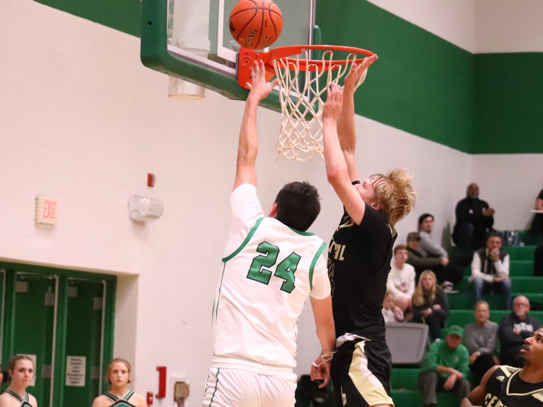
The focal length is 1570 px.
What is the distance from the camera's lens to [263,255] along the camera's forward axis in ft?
25.6

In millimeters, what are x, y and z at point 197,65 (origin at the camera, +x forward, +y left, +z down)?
(11143, 527, -976)

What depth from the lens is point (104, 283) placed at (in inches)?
707

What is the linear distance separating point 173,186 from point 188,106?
1140 millimetres

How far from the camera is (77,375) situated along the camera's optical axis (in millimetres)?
17578

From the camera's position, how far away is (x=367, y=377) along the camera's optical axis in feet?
28.9

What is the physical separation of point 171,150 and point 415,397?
534 centimetres

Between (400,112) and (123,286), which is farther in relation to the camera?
(400,112)

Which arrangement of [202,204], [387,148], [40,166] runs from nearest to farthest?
1. [40,166]
2. [202,204]
3. [387,148]

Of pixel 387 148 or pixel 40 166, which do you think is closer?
pixel 40 166

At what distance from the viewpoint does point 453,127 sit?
28.5 m

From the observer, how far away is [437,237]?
2748 cm

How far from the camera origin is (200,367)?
749 inches

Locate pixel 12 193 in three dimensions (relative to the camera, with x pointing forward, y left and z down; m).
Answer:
(15.35, 2.53, -0.10)

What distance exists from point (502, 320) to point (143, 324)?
19.9 ft

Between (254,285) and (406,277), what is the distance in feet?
52.0

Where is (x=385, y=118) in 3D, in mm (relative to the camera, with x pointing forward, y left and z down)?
(25020, -1809, -1350)

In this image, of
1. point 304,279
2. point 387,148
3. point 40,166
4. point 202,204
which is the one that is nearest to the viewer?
point 304,279

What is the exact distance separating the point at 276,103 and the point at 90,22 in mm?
4995

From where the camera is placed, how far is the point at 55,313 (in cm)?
1712

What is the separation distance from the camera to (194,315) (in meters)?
19.0

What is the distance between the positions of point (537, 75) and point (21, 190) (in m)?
15.6
